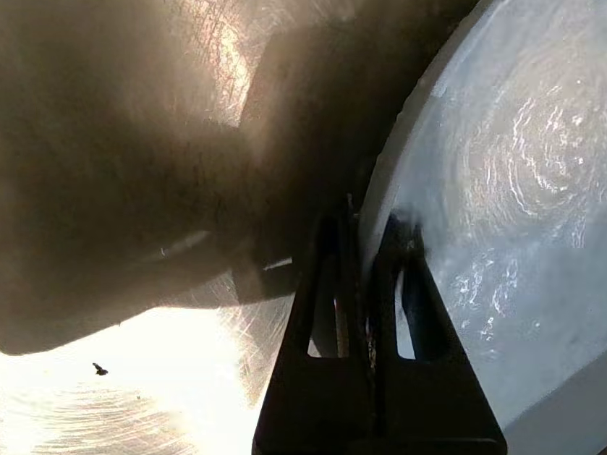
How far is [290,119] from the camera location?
12.3 cm

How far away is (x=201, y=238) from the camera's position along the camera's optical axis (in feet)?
0.416

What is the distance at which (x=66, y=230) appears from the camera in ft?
0.370

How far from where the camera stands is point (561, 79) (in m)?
0.137

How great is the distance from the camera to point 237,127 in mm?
119

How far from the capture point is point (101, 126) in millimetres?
109

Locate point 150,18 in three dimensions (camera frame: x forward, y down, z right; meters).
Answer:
(0.105, -0.046, -0.034)

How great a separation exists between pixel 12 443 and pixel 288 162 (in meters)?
0.104

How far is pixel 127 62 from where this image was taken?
0.351ft

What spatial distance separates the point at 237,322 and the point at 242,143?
0.052 metres

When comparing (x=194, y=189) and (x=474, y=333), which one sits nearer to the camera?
(x=194, y=189)

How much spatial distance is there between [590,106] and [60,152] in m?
0.152

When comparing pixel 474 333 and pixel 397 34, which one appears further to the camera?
pixel 474 333

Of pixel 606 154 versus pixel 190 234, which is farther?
pixel 606 154

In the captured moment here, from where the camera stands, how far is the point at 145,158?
115 mm

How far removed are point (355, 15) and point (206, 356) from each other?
0.333ft

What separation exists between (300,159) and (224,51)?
34mm

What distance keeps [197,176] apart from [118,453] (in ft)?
0.279

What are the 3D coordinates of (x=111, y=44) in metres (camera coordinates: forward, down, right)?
(0.105, -0.040, -0.042)

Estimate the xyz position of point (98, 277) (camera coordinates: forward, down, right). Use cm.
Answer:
(12.0, 1.3, -5.2)

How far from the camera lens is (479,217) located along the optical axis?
5.58 inches
